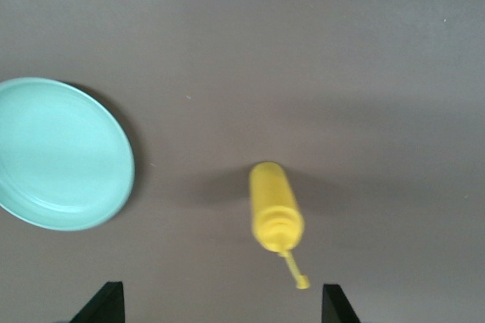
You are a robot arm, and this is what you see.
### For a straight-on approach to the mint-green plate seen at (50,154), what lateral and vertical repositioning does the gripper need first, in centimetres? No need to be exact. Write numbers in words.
Left: twenty-four centimetres, up: five centimetres

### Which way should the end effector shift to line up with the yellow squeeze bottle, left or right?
Right

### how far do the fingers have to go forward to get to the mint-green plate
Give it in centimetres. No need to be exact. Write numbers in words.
Twenty-eight centimetres

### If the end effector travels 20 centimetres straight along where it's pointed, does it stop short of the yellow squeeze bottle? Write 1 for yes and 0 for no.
0

